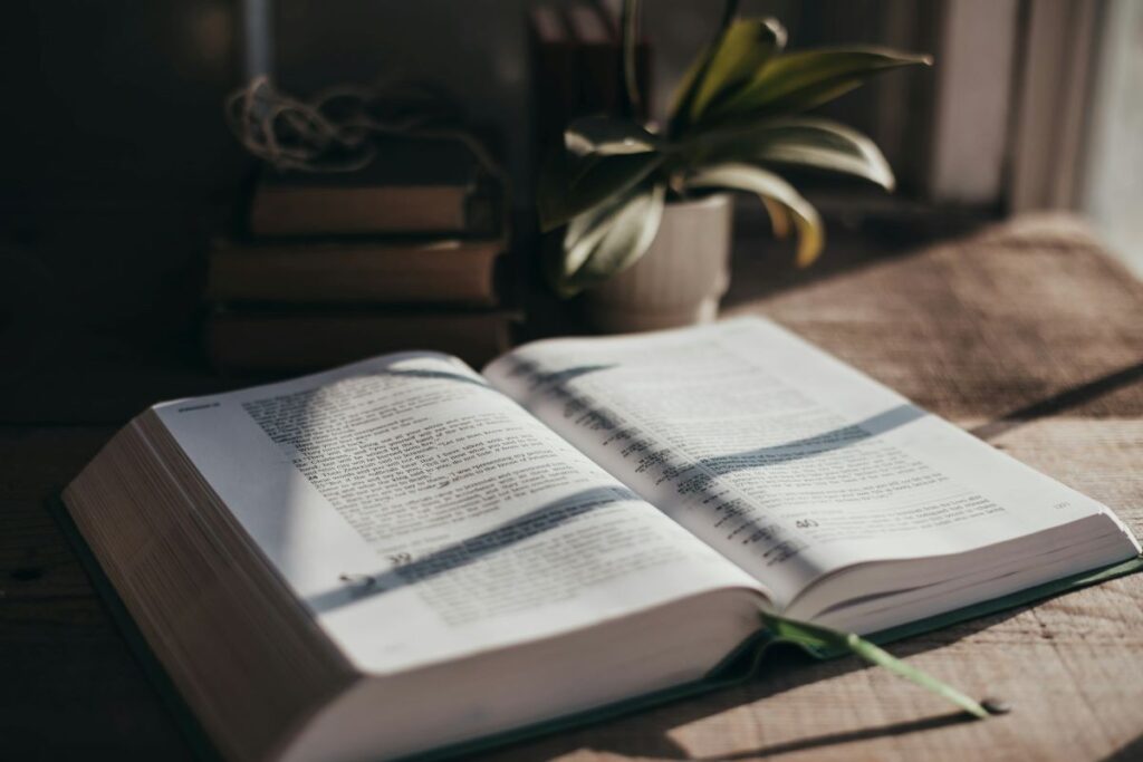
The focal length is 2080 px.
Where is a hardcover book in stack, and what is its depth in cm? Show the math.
Position in the image: (363, 264)
Endpoints: (209, 307), (502, 225)
Size in the image = √((502 − 209)² + (307 − 225)²) = 304 px
Real size ≈ 16.4 cm
Distance = focal length × real size / size in the image = 2080 × 16.4 / 304 = 112.2 cm
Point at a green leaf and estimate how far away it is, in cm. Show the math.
Position in the image: (810, 80)
Endpoints: (710, 109), (930, 57)
Size in the image = √((930 − 710)² + (109 − 57)²) = 226 px
Real size ≈ 12.4 cm
Distance = focal length × real size / size in the image = 2080 × 12.4 / 226 = 114.1 cm
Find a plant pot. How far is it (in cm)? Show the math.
Position in the image: (671, 272)
Endpoints: (605, 331), (732, 211)
Size in the image = √((732 − 605)² + (331 − 211)²) = 175 px
Real size ≈ 9.9 cm
Distance = focal length × real size / size in the image = 2080 × 9.9 / 175 = 117.7 cm
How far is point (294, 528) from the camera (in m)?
0.881
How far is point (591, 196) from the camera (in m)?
1.088
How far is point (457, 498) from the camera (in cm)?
90.6
